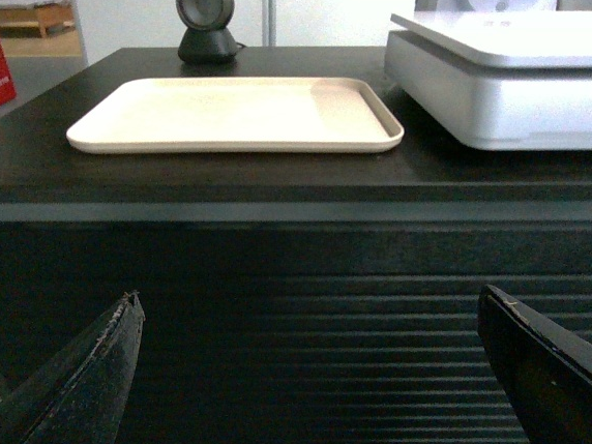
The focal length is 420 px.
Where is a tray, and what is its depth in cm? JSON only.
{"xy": [239, 114], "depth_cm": 45.9}
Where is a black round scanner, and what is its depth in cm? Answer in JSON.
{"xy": [204, 19], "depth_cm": 66.3}
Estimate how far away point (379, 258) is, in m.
0.338
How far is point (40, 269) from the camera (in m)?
0.349
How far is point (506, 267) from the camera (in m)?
0.340
